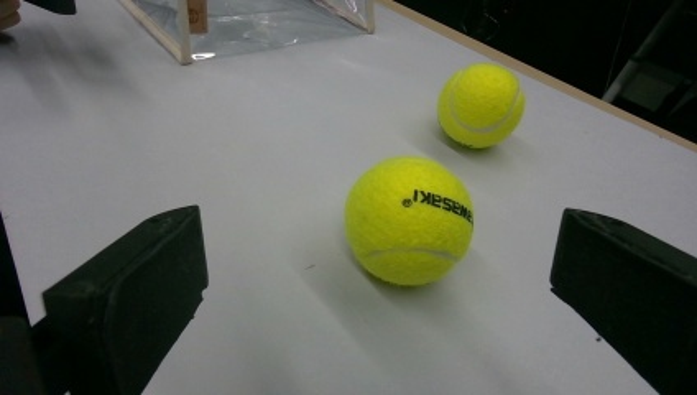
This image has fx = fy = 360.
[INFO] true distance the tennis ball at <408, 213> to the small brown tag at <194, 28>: 290 mm
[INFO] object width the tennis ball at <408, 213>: 61 mm
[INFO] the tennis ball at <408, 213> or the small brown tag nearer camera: The tennis ball
